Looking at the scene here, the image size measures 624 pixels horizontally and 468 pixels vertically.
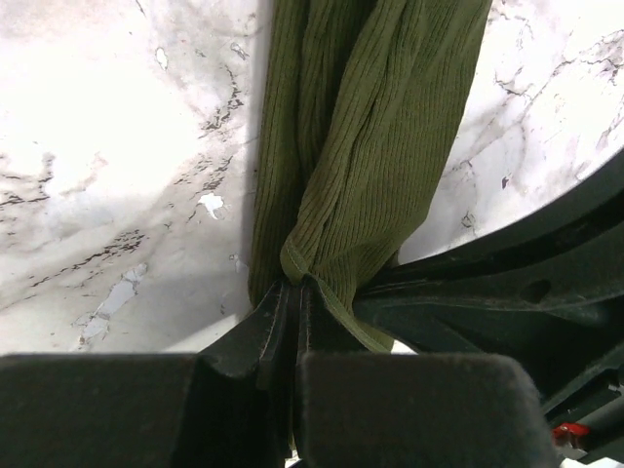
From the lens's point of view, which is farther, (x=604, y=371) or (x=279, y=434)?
(x=604, y=371)

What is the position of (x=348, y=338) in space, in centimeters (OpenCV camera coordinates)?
(0.7, 2.2, 8.6)

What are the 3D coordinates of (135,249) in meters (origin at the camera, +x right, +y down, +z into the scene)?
(-0.055, 0.003, 0.116)

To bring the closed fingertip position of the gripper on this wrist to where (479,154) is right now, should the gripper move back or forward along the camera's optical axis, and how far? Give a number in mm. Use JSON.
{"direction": "forward", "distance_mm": 43}

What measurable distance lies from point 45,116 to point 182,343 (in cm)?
8.7

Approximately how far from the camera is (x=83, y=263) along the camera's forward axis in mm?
110

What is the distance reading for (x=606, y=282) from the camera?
0.315ft

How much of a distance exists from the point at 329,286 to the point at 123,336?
2.91 inches

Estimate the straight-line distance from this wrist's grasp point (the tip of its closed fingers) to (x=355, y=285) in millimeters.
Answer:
25

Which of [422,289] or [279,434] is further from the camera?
[422,289]

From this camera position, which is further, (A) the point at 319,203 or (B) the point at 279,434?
(A) the point at 319,203

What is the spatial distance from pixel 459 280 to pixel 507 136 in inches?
4.12

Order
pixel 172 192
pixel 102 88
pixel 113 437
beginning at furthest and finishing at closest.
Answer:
1. pixel 172 192
2. pixel 102 88
3. pixel 113 437

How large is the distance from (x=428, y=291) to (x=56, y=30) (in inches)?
5.29

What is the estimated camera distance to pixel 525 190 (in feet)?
0.772

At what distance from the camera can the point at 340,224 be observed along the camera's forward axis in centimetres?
13.6

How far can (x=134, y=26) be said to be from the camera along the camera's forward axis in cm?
9.2

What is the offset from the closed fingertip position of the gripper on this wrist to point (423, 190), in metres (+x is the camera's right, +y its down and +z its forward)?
(0.052, -0.039, 0.010)

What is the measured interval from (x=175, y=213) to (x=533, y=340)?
5.02 inches

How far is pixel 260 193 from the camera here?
129 mm

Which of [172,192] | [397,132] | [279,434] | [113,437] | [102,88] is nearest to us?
[113,437]

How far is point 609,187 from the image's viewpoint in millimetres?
113

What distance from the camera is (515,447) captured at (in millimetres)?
29

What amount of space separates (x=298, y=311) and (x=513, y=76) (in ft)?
0.519

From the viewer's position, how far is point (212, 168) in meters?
0.119

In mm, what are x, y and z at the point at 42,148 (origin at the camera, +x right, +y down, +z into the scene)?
(-67, -22, 93)

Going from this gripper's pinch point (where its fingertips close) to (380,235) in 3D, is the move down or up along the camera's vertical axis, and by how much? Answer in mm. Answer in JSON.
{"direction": "up", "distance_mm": 20}
